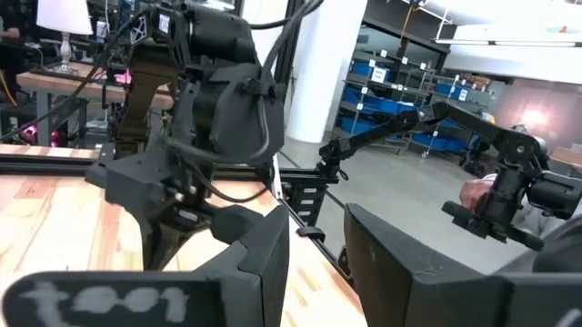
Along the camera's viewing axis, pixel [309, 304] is 46 centimetres out.
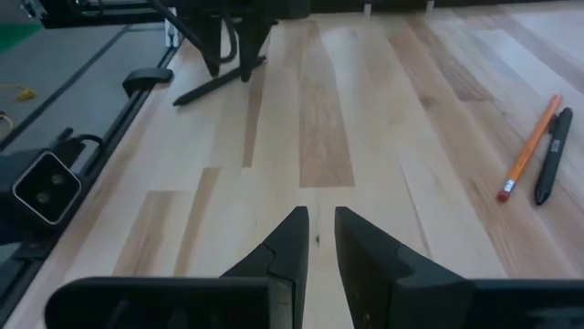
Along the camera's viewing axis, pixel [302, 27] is 49 centimetres out.
